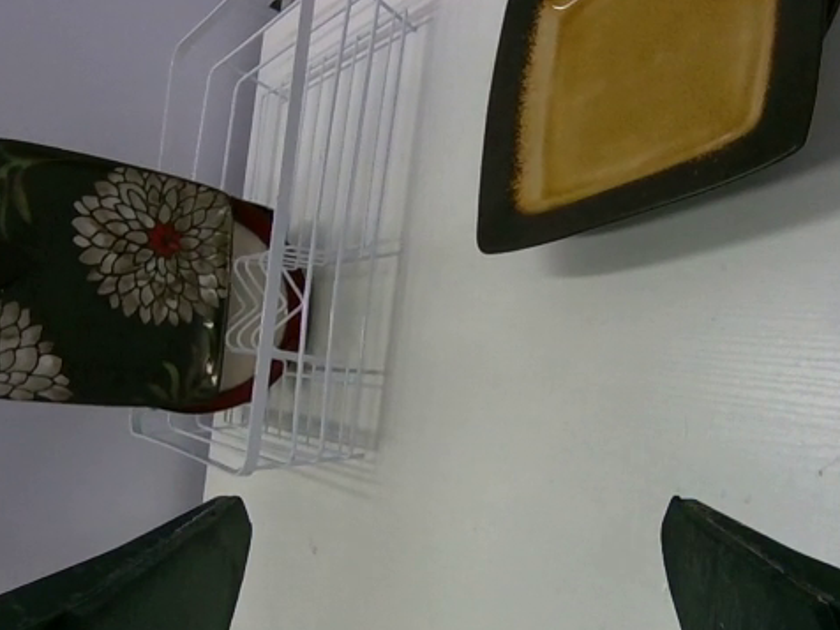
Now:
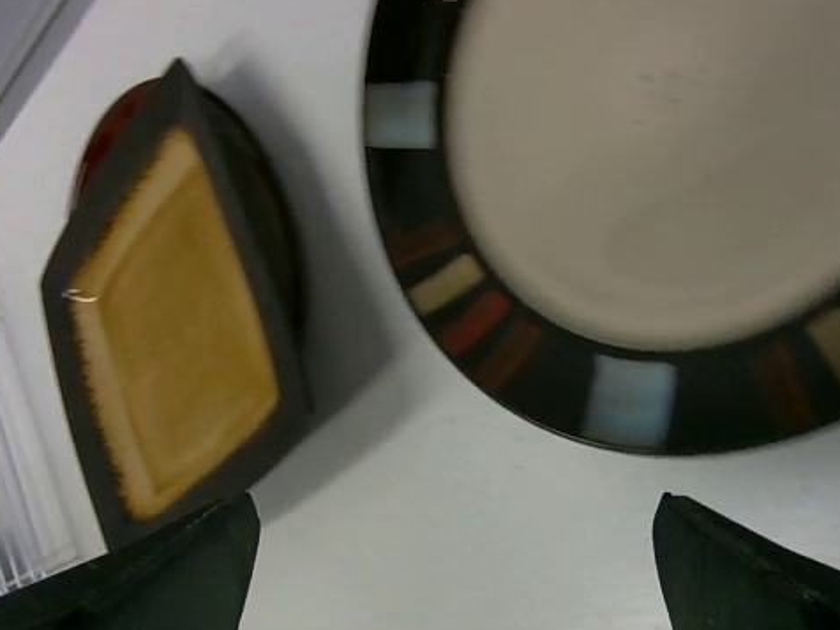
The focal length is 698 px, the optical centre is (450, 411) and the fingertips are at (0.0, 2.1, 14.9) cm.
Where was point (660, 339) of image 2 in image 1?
out of view
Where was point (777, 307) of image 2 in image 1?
out of view
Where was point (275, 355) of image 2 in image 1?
[773, 90]
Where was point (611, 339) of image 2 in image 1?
out of view
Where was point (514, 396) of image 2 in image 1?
out of view
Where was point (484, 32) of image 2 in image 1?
out of view
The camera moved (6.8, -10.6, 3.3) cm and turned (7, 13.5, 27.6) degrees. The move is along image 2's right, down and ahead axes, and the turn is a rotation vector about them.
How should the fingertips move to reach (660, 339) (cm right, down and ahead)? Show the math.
Same point in image 1: out of view, so can't triangulate
Depth by eye ≈ 22.2 cm
Right of the camera = (x - centre x) × depth / focal length = (660 - 450) × 22.2 / 698 = 6.7 cm
Down from the camera = (y - centre y) × depth / focal length = (339 - 411) × 22.2 / 698 = -2.3 cm
From the fingertips = (right, down, depth) - fingertips = (6.7, -2.3, 22.2) - (0.0, 2.1, 14.9) = (6.7, -4.4, 7.3) cm
Between the fingers? no
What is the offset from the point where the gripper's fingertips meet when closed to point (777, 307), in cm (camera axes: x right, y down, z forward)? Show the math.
Same point in image 1: out of view, so can't triangulate
Depth by eye ≈ 20.1 cm
Right of the camera = (x - centre x) × depth / focal length = (777 - 450) × 20.1 / 698 = 9.4 cm
Down from the camera = (y - centre y) × depth / focal length = (307 - 411) × 20.1 / 698 = -3.0 cm
From the fingertips = (right, down, depth) - fingertips = (9.4, -3.0, 20.1) - (0.0, 2.1, 14.9) = (9.4, -5.1, 5.2) cm
Between the fingers? no
